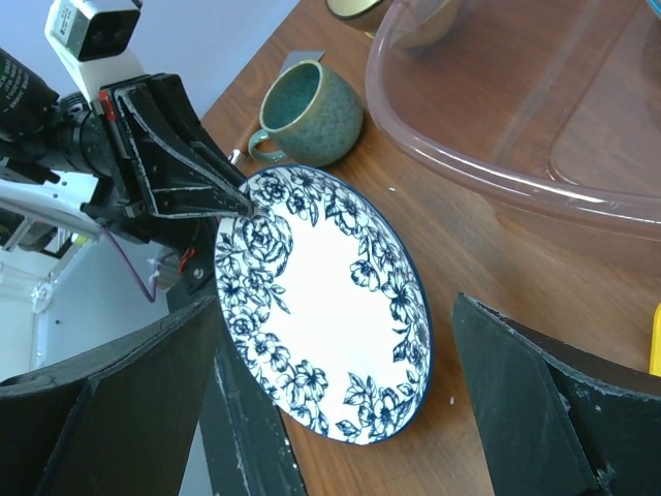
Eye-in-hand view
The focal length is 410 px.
The sideways correction needed to align the end effector with the teal mug is 0.027 m to the left.
Measured at the fingertips, my distance to the plate at (324, 307) is 0.167 m.
Looking through the camera, the teal mug is about 0.416 m away.
